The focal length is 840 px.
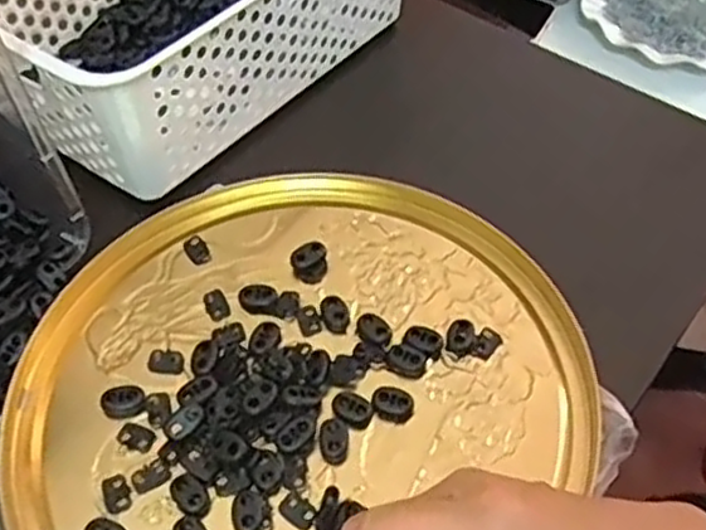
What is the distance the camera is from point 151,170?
0.517 m

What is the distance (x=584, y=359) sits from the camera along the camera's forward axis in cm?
45.0

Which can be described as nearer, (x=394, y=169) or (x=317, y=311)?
(x=317, y=311)

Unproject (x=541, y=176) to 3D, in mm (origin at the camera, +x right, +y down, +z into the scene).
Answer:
(154, -72, 672)

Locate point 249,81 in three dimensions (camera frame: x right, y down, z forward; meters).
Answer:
(-0.066, -0.119, 0.547)

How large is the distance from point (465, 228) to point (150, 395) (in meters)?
0.206

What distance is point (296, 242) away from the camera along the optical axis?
1.668 feet

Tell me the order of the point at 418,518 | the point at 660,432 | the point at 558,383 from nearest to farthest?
the point at 418,518 < the point at 558,383 < the point at 660,432

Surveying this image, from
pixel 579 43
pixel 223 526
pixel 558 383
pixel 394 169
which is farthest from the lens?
pixel 579 43

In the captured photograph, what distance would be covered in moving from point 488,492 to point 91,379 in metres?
0.255

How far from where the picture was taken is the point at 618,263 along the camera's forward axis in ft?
2.215

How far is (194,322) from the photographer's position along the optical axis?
0.477 metres

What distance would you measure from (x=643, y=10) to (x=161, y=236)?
0.564 meters

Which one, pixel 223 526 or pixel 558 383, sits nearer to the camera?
pixel 223 526

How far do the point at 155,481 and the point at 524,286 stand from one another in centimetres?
22.9

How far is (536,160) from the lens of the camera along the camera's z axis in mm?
668

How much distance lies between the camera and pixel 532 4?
0.854 meters

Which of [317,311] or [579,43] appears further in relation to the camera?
[579,43]

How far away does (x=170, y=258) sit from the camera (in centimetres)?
50.6

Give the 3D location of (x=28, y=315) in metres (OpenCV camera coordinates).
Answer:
(-0.180, 0.028, 0.480)

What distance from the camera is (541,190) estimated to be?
68.0 cm

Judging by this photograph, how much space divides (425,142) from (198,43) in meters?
0.267

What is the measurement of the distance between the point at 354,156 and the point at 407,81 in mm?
88
